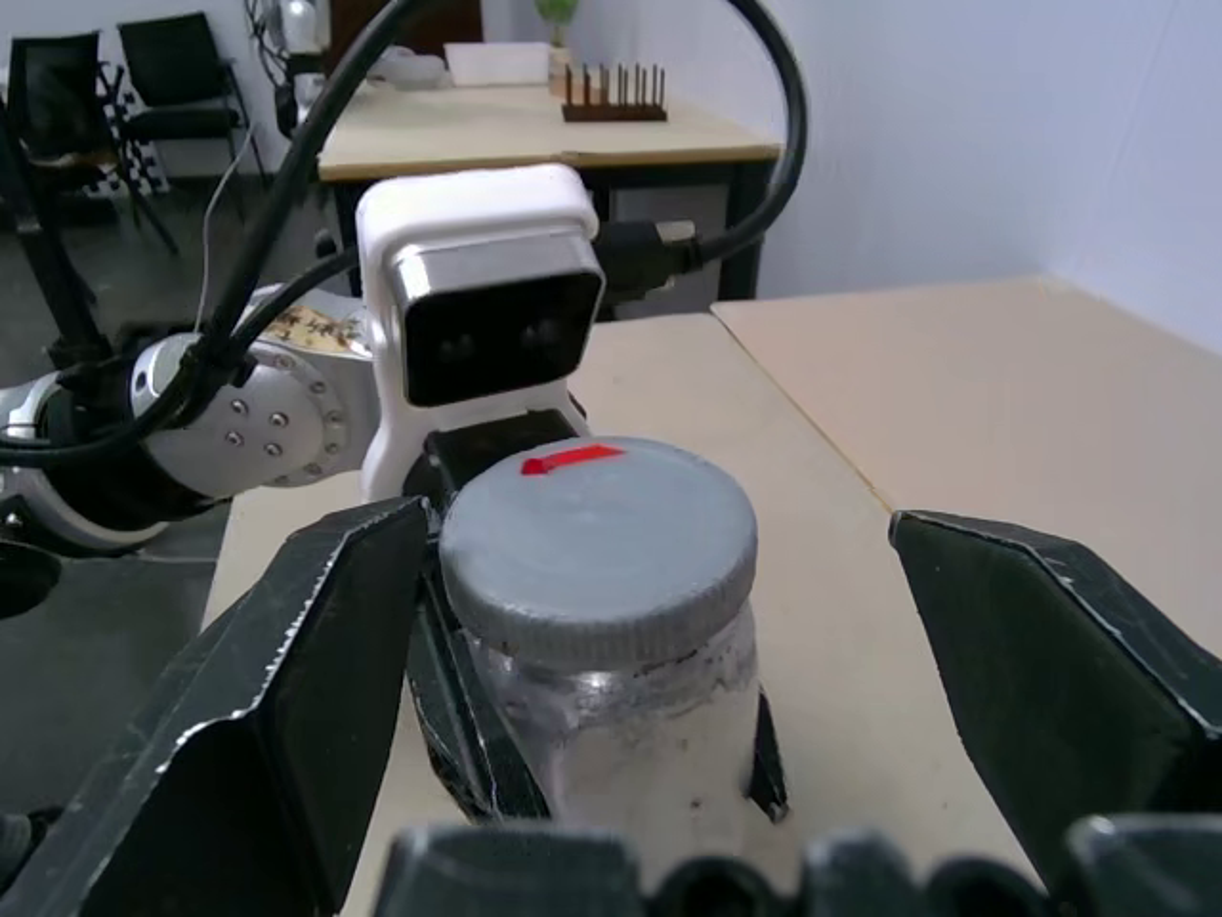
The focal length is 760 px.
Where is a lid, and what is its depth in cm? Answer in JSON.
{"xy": [596, 545], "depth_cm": 10.3}
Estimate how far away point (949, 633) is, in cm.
8.9
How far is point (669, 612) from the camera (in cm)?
9.3
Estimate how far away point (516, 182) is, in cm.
14.4
